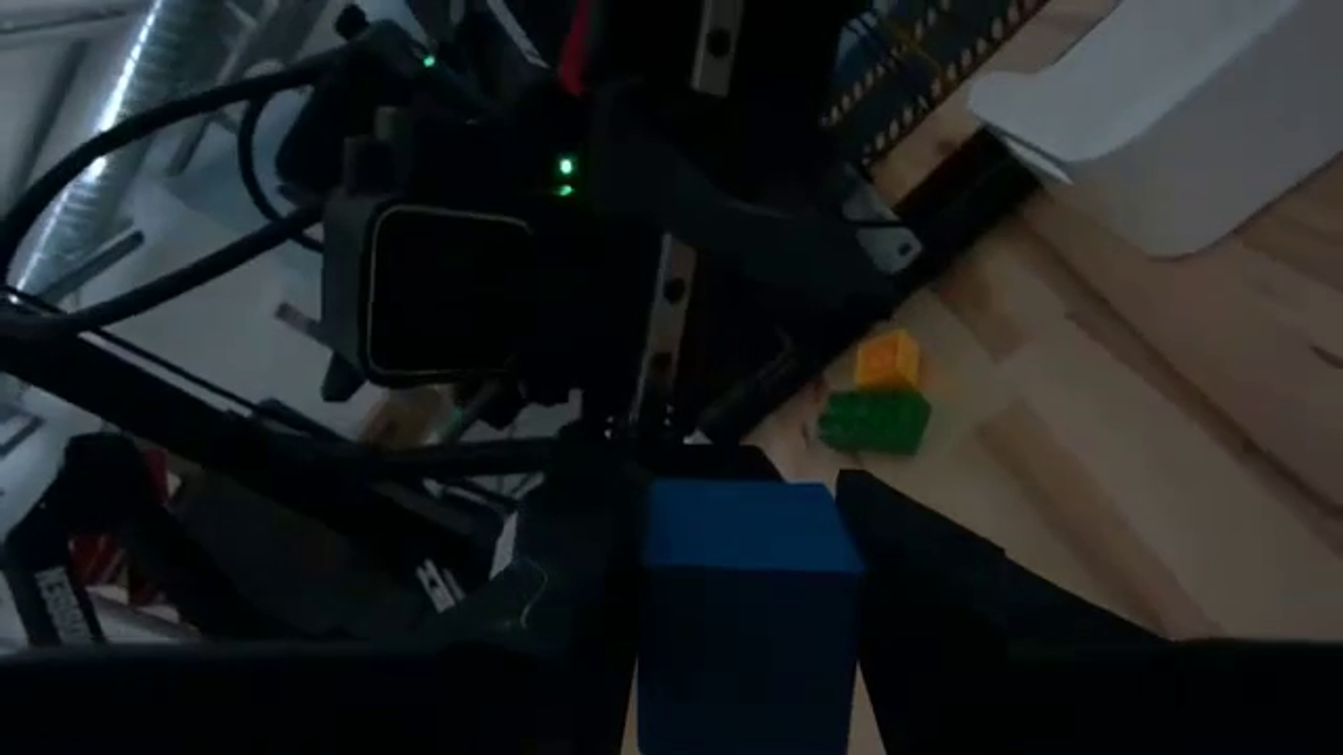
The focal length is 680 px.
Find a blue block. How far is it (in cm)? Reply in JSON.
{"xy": [748, 642], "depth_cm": 8.9}
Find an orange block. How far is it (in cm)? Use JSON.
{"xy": [888, 353], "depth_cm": 41.0}
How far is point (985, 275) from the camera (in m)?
0.417
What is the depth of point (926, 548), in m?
0.077
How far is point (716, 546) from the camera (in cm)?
9.0
